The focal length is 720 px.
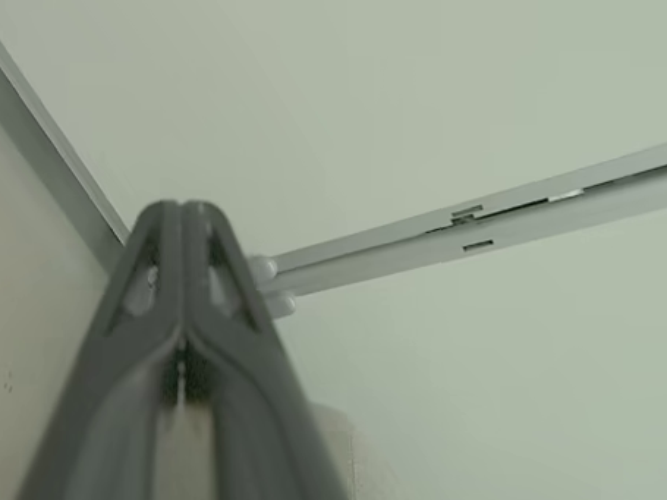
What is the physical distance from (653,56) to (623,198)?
17.7 centimetres

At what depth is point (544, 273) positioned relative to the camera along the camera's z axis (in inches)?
38.30

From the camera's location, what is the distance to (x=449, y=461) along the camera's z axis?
1.225 metres

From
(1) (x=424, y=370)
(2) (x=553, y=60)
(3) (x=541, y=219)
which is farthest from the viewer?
(1) (x=424, y=370)

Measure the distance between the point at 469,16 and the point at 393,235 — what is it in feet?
0.954

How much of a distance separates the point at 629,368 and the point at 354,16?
24.90 inches

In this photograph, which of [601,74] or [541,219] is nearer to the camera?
[601,74]

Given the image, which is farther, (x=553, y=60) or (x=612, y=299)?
(x=612, y=299)

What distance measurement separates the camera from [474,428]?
1.174 metres

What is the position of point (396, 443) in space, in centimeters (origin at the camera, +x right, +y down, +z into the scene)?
(9.1, 29.8, 119.5)

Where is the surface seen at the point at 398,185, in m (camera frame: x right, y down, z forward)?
(0.073, -0.077, 0.883)

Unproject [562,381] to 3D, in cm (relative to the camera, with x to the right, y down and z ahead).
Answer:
(30.4, 17.8, 109.9)

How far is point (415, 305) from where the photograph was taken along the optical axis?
100.6cm

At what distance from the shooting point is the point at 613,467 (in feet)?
4.022

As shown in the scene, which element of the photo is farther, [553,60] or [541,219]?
[541,219]

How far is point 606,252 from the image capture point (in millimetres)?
951

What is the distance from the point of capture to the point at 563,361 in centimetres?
107.6

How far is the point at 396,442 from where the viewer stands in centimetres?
119.5

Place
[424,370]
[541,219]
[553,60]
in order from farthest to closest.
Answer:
[424,370] → [541,219] → [553,60]

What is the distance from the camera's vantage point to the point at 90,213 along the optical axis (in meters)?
0.958

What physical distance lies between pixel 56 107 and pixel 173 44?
0.166 metres

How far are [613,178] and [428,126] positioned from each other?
0.715 feet

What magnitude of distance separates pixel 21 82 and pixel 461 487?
0.941 meters
